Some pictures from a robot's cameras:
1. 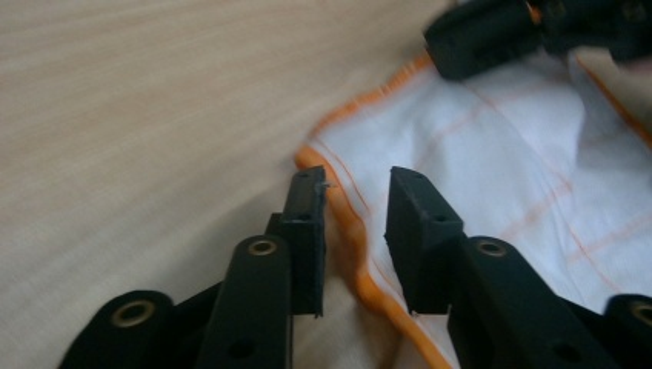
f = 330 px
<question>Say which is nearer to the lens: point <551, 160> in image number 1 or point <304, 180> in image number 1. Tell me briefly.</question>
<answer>Should be point <304, 180> in image number 1.</answer>
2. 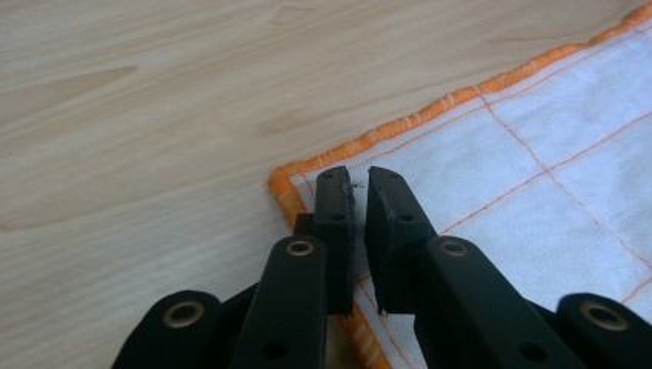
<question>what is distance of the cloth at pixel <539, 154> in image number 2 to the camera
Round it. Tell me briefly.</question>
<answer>It's roughly 5 inches from the lens.</answer>
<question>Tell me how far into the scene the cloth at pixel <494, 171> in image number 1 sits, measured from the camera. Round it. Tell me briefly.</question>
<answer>That's 6 inches.</answer>
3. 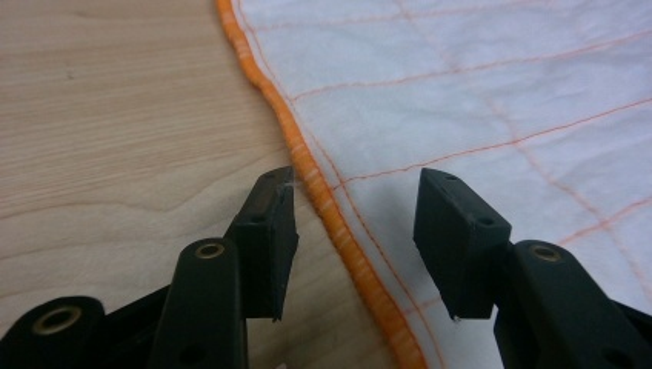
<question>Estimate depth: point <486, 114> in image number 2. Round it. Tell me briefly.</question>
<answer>It's roughly 5 inches from the lens.</answer>
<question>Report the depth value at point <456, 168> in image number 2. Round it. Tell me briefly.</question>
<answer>Its depth is about 5 inches.</answer>
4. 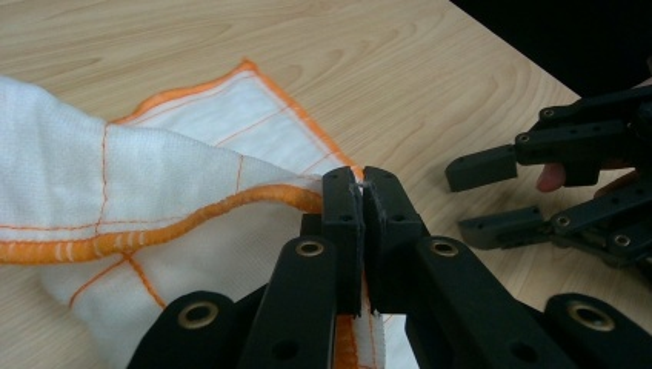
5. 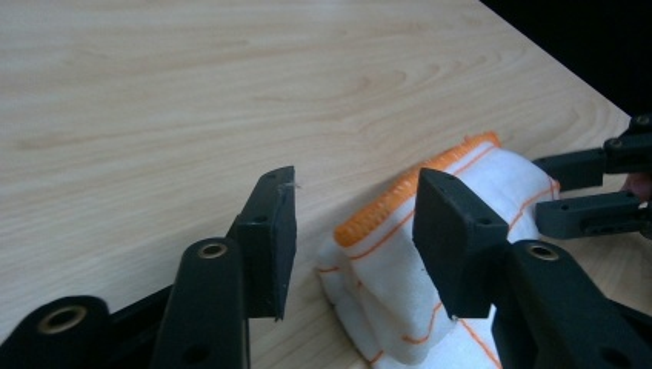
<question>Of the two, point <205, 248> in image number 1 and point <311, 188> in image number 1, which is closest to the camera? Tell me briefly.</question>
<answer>Looks like point <311, 188> in image number 1.</answer>
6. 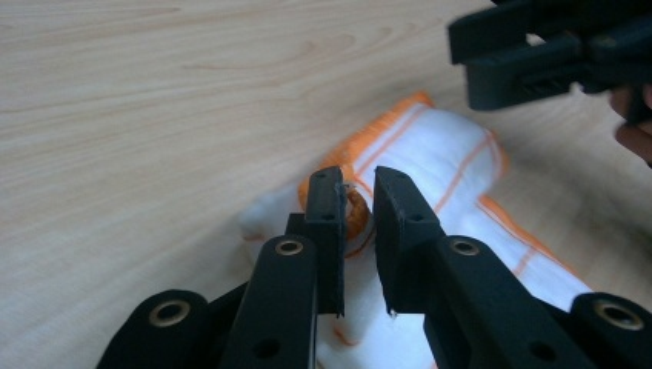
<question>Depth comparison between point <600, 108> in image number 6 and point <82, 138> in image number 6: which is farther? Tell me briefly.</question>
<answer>Point <600, 108> in image number 6 is the more distant one.</answer>
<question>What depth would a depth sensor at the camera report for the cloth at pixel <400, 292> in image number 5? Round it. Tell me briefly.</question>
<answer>Its depth is about 5 inches.</answer>
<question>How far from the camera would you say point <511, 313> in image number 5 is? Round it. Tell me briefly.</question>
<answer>About 3 inches from the camera.</answer>
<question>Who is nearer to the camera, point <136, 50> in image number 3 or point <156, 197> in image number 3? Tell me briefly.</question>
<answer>It looks like point <156, 197> in image number 3 is nearer.</answer>
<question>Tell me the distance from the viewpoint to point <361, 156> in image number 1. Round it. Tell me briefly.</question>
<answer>5 inches.</answer>
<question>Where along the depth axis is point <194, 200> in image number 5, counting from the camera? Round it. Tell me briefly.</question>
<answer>Approximately 6 inches.</answer>
